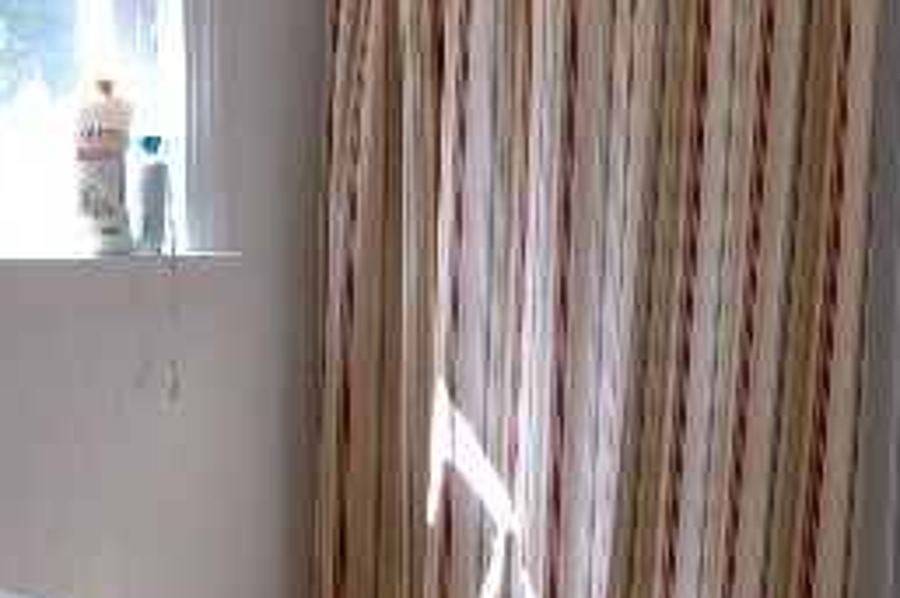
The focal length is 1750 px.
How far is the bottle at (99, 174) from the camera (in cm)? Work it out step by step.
Opposite edges: (102, 75), (100, 253)
Physical span ≈ 22.6 cm
Span in pixels = √((102 - 100)² + (253 - 75)²) = 178 px
Distance from the camera = focal length × physical span / span in pixels = 1750 × 22.6 / 178 = 222.2 cm
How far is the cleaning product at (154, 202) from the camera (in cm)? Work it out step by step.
Opposite edges: (153, 134), (152, 255)
Physical span ≈ 15.8 cm
Span in pixels = √((153 - 152)² + (255 - 134)²) = 121 px
Distance from the camera = focal length × physical span / span in pixels = 1750 × 15.8 / 121 = 228.5 cm
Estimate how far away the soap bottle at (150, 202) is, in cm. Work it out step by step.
Opposite edges: (152, 134), (152, 255)
Physical span ≈ 15.7 cm
Span in pixels = 255 - 134 = 121 px
Distance from the camera = focal length × physical span / span in pixels = 1750 × 15.7 / 121 = 227.1 cm
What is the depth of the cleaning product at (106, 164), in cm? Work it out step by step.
Opposite edges: (103, 75), (103, 253)
Physical span ≈ 22.5 cm
Span in pixels = 253 - 75 = 178 px
Distance from the camera = focal length × physical span / span in pixels = 1750 × 22.5 / 178 = 221.2 cm
